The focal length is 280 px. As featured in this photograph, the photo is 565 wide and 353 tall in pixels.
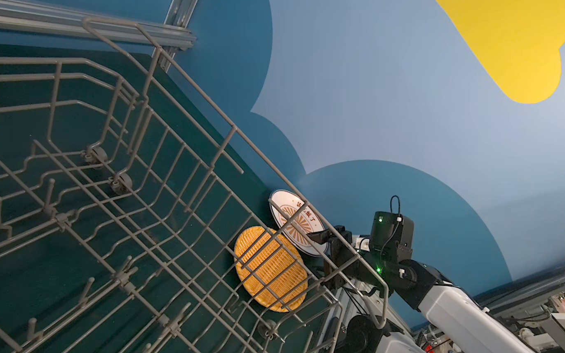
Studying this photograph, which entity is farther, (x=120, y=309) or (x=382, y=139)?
(x=382, y=139)

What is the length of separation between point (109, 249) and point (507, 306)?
83.3 centimetres

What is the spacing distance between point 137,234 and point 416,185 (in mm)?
587

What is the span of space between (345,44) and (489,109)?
320mm

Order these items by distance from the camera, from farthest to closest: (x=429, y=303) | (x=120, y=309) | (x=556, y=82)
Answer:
(x=556, y=82), (x=429, y=303), (x=120, y=309)

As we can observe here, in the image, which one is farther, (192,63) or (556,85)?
(192,63)

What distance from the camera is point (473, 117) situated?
0.57 metres

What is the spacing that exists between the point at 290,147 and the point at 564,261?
0.68 meters

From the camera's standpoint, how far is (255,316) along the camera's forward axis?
0.46 meters

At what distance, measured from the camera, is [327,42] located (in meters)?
0.65

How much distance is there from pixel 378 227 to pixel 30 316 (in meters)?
0.49

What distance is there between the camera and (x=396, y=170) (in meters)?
0.66

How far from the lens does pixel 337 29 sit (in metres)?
0.63

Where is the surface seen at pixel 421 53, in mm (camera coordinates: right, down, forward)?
(282, -225, 578)

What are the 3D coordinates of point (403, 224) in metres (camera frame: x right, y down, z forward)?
(0.212, 0.081, 0.461)

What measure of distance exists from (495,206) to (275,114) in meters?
0.56

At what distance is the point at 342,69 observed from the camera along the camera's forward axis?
64.8cm

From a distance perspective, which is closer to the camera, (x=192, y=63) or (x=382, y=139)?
(x=382, y=139)

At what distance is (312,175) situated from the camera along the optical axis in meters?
0.75

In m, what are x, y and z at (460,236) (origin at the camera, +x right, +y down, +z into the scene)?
(0.437, 0.138, 0.639)

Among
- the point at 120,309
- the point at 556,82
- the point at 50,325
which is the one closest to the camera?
the point at 50,325

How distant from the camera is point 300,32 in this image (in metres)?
0.66

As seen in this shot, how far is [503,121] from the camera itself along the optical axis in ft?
1.80
